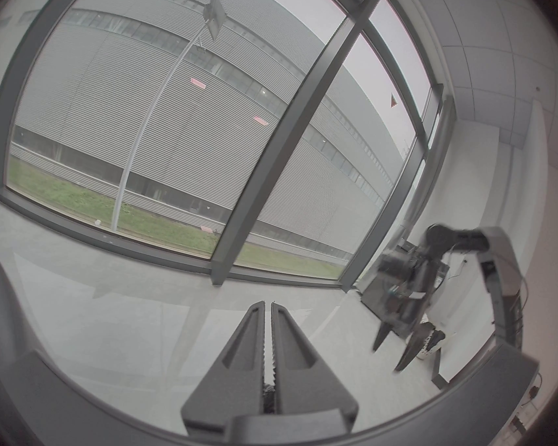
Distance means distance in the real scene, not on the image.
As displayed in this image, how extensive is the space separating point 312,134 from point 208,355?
1187 mm

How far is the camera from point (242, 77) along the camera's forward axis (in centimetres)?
62.8

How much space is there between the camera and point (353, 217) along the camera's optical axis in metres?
1.476

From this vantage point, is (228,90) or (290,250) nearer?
(228,90)

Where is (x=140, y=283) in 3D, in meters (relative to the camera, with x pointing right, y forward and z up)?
(-0.619, 0.599, -0.280)

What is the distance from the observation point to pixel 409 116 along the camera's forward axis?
129.7cm

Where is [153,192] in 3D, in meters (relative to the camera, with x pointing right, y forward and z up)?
(-0.602, 0.681, 0.143)

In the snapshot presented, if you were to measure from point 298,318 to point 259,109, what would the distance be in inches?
48.47

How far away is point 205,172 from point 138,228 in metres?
0.463

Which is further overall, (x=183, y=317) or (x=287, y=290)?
(x=287, y=290)

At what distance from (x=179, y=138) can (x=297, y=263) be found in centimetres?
120.1

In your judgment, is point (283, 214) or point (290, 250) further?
point (290, 250)

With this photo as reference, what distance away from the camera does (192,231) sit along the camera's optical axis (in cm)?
87.0

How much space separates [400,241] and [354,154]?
1.121 m

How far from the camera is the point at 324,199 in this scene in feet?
3.905

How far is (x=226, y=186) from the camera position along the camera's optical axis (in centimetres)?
85.1

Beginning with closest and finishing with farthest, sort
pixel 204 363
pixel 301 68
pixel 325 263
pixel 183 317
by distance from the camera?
pixel 204 363, pixel 183 317, pixel 301 68, pixel 325 263

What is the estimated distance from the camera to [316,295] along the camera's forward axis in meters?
1.417

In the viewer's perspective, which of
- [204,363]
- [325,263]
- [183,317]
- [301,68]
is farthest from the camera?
[325,263]

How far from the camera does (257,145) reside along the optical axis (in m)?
0.826

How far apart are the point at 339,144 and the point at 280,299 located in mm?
1116

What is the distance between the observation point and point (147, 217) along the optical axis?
715mm

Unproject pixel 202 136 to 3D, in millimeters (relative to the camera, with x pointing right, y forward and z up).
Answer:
(-350, 678, 399)
